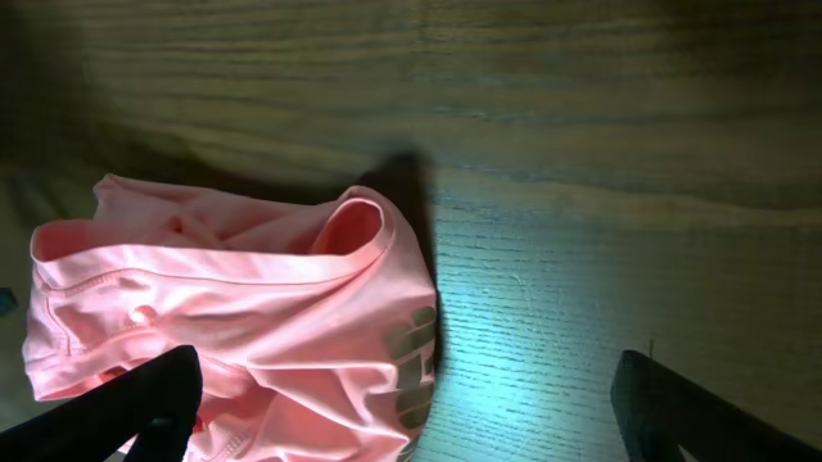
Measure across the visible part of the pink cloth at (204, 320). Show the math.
Physical span ≈ 21.5 cm
Opposite edges: (30, 313), (433, 330)
Span in the image = √((433 − 30)² + (330 − 313)²) = 403 px
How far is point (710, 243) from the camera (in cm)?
17.8
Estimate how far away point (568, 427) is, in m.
0.224
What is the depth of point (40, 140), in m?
0.299
